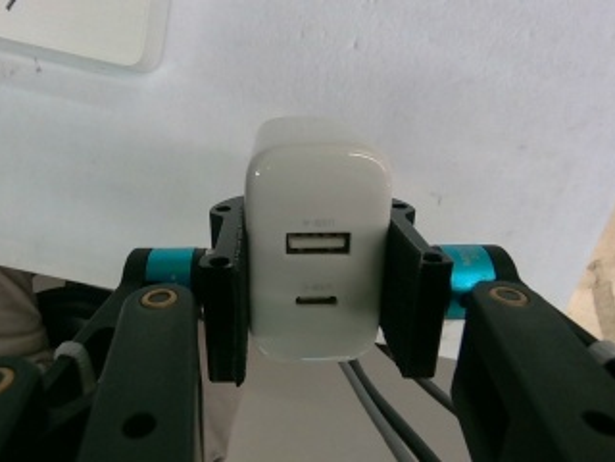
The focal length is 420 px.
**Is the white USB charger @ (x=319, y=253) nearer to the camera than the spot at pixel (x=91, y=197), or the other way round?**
white USB charger @ (x=319, y=253)

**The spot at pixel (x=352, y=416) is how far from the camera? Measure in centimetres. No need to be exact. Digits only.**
104

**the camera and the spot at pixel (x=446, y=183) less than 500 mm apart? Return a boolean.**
true

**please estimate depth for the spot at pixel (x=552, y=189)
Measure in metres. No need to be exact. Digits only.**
0.25

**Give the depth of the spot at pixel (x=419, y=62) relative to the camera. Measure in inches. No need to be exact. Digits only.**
9

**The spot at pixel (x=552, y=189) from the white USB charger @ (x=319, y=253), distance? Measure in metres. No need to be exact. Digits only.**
0.21

